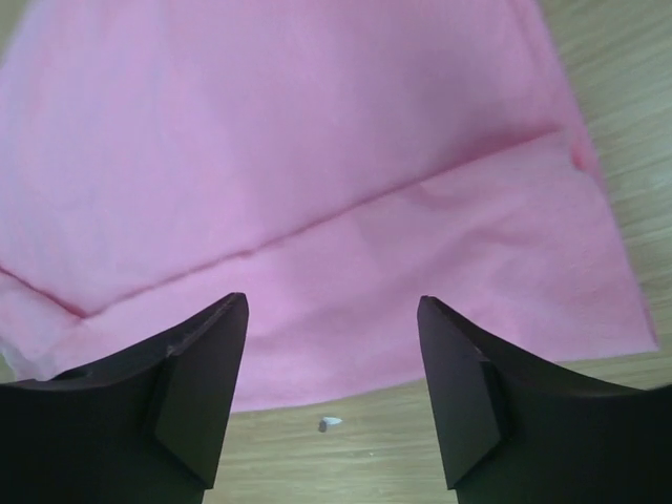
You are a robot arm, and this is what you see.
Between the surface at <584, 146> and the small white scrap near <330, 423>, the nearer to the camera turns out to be the surface at <584, 146>.
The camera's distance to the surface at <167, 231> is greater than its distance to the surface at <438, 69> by 112 mm.
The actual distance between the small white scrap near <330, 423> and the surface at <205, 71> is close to 252 mm.
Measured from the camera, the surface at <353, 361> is 271 mm away.
